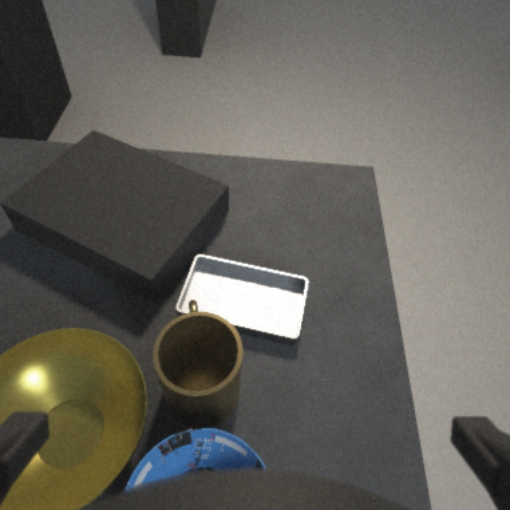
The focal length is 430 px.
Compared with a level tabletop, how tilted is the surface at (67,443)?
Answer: 0°
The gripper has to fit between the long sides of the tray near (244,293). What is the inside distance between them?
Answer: 9cm
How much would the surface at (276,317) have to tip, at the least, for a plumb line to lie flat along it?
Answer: 90°
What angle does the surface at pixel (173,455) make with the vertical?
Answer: 11°
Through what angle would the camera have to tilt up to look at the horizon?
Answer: 54°
